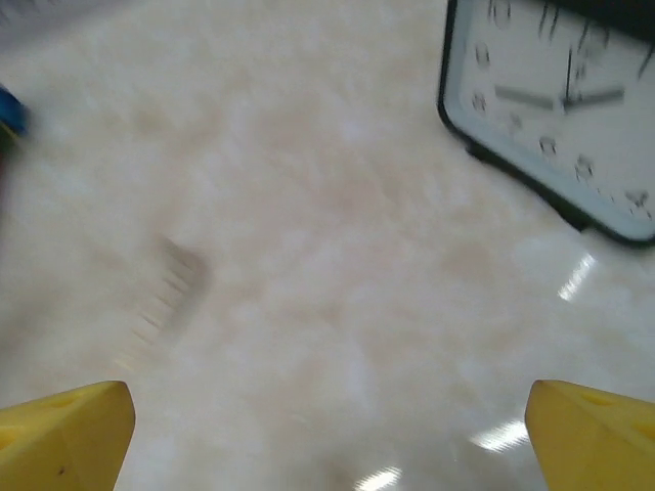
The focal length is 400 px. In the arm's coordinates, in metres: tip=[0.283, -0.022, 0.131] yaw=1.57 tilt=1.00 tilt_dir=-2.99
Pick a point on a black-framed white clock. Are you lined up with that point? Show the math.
Black-framed white clock: pixel (558, 113)
Where the gripper would land if lowered straight down: (386, 442)
Error right in the picture: about 0.103 m
Error up in the picture: about 0.142 m
Picture right, in the arm's axes = (cos(yaw), sin(yaw)) = (cos(1.57), sin(1.57)) = (0.001, 1.000)
Picture up, in the arm's axes = (-sin(yaw), cos(yaw)) = (-1.000, 0.001)
Move = error right * picture right + error up * picture up = 0.103 * (0.001, 1.000) + 0.142 * (-1.000, 0.001) = (-0.142, 0.103) m
New position = tip + move = (0.283, -0.022) + (-0.142, 0.103) = (0.141, 0.081) m
Distance to move = sqrt((-0.142)^2 + 0.103^2) = 0.175 m
Lined up (within 0.02 m)? 0.175 >= 0.02, so no
